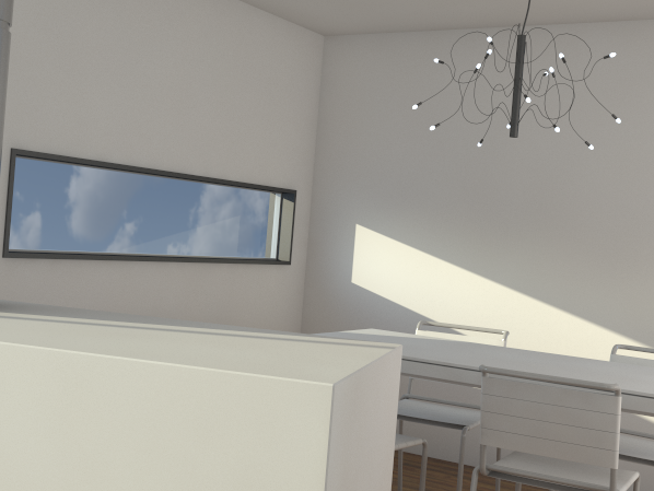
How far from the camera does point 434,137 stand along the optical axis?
507 centimetres

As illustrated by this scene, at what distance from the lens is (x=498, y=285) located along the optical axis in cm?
488

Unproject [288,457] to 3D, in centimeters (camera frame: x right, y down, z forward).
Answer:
(-7, 36, 167)

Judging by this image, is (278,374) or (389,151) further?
(389,151)

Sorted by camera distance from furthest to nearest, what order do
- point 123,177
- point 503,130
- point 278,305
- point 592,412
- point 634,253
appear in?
point 278,305
point 503,130
point 634,253
point 123,177
point 592,412

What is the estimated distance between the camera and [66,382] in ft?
5.80

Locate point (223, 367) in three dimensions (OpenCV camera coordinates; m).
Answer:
(-0.18, 0.22, 1.73)

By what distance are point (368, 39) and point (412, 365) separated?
2.63 m

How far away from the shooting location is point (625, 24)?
182 inches

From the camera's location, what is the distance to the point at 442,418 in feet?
12.0

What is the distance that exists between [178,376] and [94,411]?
18cm

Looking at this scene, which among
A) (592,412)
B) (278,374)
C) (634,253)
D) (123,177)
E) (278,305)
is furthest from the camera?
(278,305)

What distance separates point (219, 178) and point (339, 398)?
3065 millimetres

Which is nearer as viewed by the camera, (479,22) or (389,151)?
(479,22)

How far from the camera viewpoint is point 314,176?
17.8 ft

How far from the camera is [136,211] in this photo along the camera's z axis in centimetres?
428

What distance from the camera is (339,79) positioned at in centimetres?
536

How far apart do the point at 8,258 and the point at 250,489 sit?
2170 mm

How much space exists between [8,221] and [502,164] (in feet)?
8.15

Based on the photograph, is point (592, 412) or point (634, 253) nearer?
point (592, 412)

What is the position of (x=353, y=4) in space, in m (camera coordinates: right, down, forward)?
(0.13, -1.15, 4.64)

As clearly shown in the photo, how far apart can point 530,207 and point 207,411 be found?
11.1 ft

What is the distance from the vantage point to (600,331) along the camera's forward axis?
4.64m
